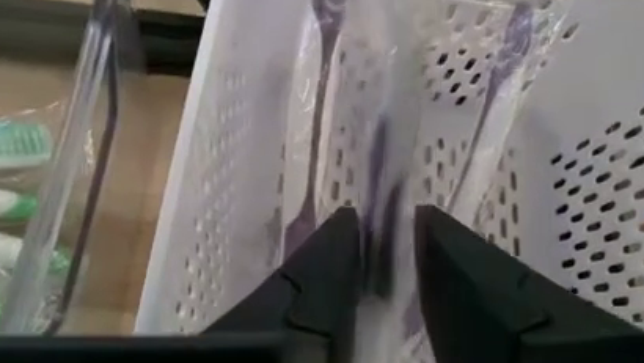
Which half of the frame is the better place to drop a tool that must not touch the part of the white perforated basket near (614, 208), left or right?
A. right
B. left
-> B.
In standard image coordinates, is the x value of the white perforated basket near (614, 208) less than half the image width?
A. yes
B. no
-> B.
